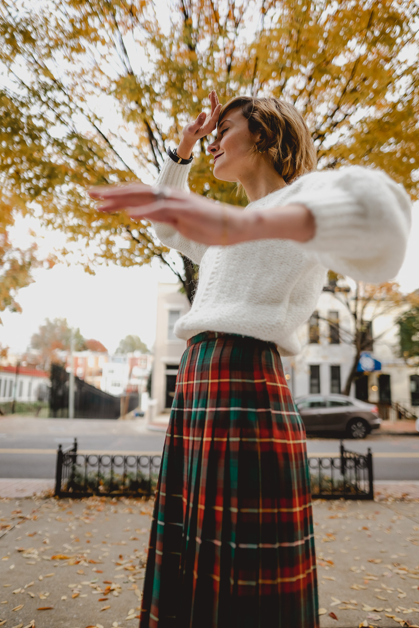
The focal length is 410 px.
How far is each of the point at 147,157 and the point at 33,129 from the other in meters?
1.22

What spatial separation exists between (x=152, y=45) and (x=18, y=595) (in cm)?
465

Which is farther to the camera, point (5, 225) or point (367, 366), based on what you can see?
point (367, 366)

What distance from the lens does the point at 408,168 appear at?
3.82 meters

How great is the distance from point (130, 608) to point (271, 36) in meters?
4.52

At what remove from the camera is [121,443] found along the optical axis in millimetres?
12003

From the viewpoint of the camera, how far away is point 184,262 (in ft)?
12.1

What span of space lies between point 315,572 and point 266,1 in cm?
433

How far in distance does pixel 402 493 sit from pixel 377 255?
7381 mm

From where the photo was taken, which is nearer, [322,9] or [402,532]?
[322,9]

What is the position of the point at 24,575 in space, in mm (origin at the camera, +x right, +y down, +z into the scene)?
(-1495, 2111, 3321)

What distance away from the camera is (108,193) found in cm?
71

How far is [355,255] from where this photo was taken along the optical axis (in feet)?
2.51

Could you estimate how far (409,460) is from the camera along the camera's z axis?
406 inches

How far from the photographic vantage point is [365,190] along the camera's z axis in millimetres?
712

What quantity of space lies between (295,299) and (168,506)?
2.17ft

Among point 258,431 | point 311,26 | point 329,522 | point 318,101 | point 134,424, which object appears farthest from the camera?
point 134,424

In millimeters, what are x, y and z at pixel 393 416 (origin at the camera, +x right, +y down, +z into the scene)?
(9422, 5234, 21001)

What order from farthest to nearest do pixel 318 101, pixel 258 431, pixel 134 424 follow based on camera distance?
pixel 134 424
pixel 318 101
pixel 258 431

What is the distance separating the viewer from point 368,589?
10.8 ft

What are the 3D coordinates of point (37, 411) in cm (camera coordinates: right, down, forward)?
(-906, 511, 2153)

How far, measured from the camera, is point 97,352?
2516 inches

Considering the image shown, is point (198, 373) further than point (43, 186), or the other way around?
point (43, 186)
